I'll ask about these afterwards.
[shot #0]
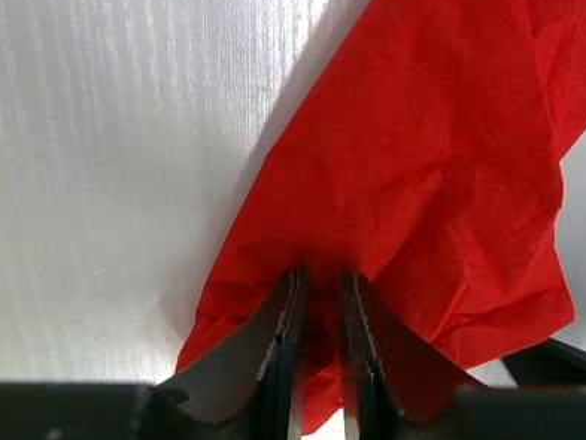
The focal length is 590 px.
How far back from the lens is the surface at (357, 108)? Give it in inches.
5.5 inches.
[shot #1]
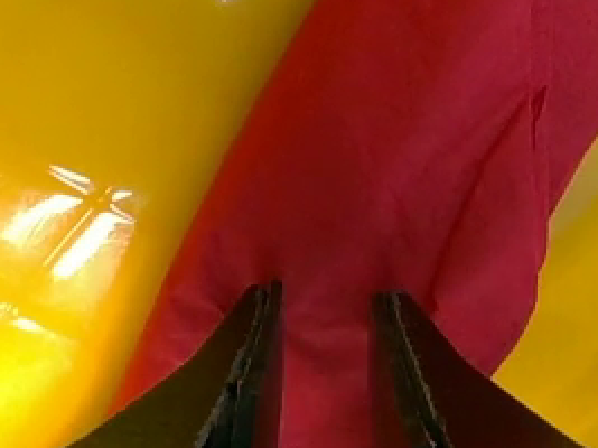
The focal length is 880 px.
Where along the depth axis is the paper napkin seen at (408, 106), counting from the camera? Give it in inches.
5.4 inches.
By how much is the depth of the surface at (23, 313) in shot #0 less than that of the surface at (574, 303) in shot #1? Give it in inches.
2.7 inches.
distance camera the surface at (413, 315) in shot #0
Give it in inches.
5.9 inches.
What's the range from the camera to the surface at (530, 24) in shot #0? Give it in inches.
5.3 inches.
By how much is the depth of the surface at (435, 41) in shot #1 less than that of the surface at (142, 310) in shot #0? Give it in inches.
0.9 inches.
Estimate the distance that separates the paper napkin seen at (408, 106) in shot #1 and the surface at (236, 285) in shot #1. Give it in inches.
1.7 inches.
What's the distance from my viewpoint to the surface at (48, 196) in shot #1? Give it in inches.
5.9 inches.
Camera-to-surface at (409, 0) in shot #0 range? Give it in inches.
5.2 inches.
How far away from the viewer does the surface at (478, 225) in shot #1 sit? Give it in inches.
5.7 inches.
